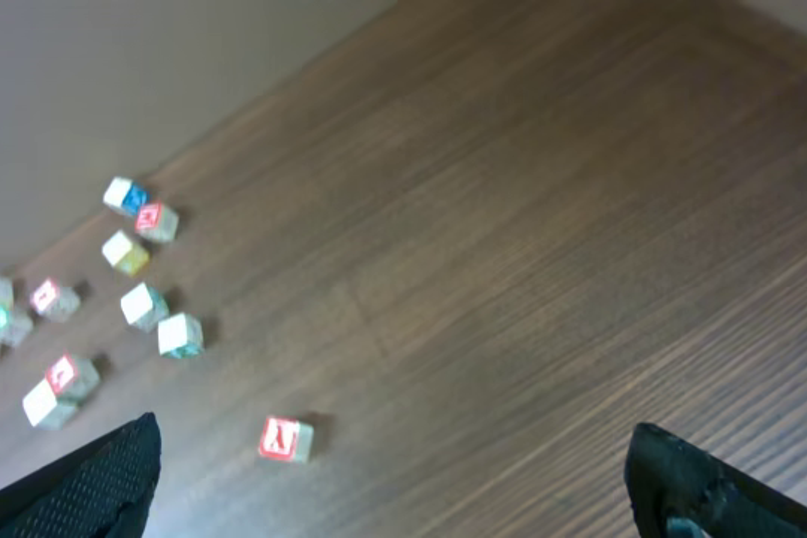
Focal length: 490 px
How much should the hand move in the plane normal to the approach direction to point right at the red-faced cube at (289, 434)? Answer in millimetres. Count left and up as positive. 85, -211
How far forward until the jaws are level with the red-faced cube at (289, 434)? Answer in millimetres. 225
